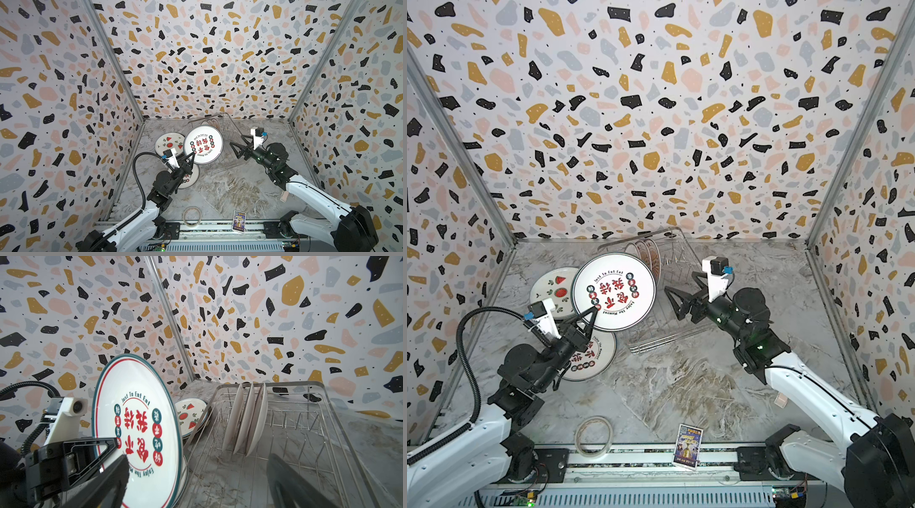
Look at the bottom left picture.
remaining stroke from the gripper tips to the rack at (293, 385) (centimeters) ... 29.7
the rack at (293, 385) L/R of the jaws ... right
